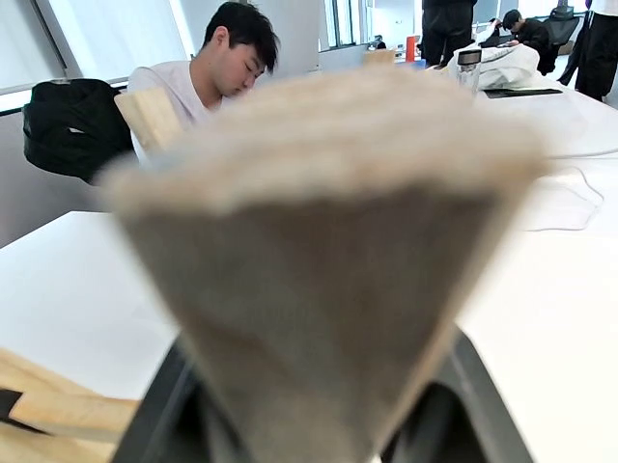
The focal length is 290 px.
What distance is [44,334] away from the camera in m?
0.347

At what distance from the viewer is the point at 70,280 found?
17.25 inches

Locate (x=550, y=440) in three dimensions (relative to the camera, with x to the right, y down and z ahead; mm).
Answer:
(155, 128, 190)

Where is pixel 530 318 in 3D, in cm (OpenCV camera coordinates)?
(19.8, 6.8, 27.1)

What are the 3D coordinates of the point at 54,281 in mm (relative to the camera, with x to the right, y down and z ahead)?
(-392, 55, 442)

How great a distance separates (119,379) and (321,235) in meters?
0.329

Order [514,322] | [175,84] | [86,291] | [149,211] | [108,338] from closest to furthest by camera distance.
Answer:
[149,211], [514,322], [108,338], [86,291], [175,84]

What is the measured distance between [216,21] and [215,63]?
0.396 ft

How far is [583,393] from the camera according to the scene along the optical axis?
0.691ft

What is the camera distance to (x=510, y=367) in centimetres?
23.5

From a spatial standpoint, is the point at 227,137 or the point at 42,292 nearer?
the point at 227,137

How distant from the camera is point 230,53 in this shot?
3.073ft

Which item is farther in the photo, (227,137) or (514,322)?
(514,322)

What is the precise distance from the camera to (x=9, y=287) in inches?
17.49

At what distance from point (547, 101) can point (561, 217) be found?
0.759 metres

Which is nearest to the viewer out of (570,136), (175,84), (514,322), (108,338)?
(514,322)

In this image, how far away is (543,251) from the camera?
13.59 inches

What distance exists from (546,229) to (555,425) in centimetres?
26.9

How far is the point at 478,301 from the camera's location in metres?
0.296

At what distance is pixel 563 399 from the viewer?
209mm

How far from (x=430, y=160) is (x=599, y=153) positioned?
746 millimetres

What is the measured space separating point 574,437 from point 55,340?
1.611ft

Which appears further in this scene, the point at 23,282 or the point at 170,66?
the point at 170,66
